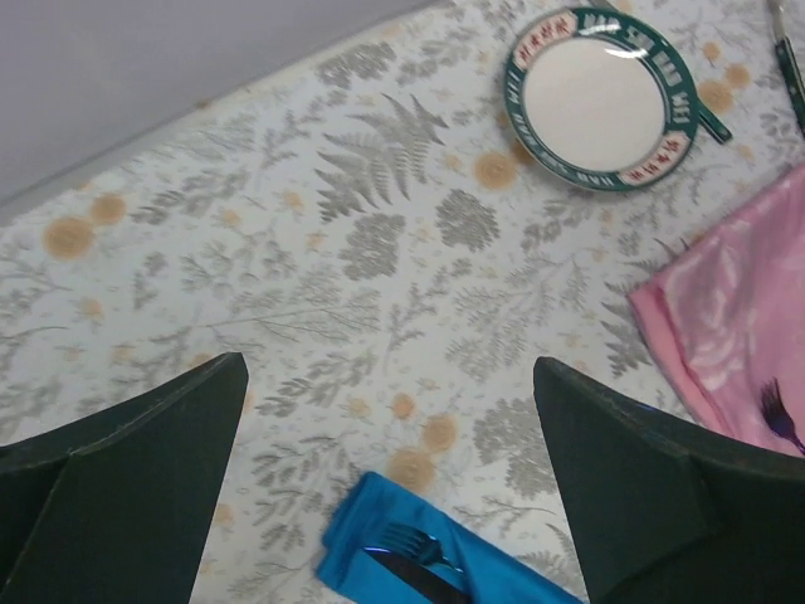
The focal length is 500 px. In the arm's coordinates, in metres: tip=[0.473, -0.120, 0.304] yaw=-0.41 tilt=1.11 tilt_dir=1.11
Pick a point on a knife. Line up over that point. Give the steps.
Knife: pixel (429, 584)
Going straight down, the gripper lands at: (354, 402)
Gap right in the picture ≈ 0.063 m
Gap up in the picture ≈ -0.143 m
Picture right, in the arm's axes = (cos(yaw), sin(yaw)) = (cos(-0.41), sin(-0.41)) = (0.917, -0.399)
Picture up, in the arm's axes = (-sin(yaw), cos(yaw)) = (0.399, 0.917)
Move = gap right × picture right + gap up × picture up = 0.063 × (0.917, -0.399) + (-0.143) × (0.399, 0.917) = (0.001, -0.156) m
Goal = tip + move = (0.473, -0.120) + (0.001, -0.156) = (0.474, -0.276) m
Length of the move = √(0.001² + (-0.156)²) = 0.156 m
Lined up already (within 0.02 m)? 0.156 ≥ 0.02, so no
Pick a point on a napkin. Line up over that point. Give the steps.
Napkin: pixel (496, 579)
Going straight down, the gripper lands at: (354, 402)
Gap right in the picture ≈ 0.115 m
Gap up in the picture ≈ -0.136 m
Picture right, in the arm's axes = (cos(yaw), sin(yaw)) = (cos(-0.41), sin(-0.41)) = (0.917, -0.399)
Picture up, in the arm's axes = (-sin(yaw), cos(yaw)) = (0.399, 0.917)
Move = gap right × picture right + gap up × picture up = 0.115 × (0.917, -0.399) + (-0.136) × (0.399, 0.917) = (0.051, -0.171) m
Goal = tip + move = (0.473, -0.120) + (0.051, -0.171) = (0.524, -0.291) m
Length of the move = √(0.051² + (-0.171)²) = 0.178 m
Lined up already (within 0.02 m)? 0.178 ≥ 0.02, so no
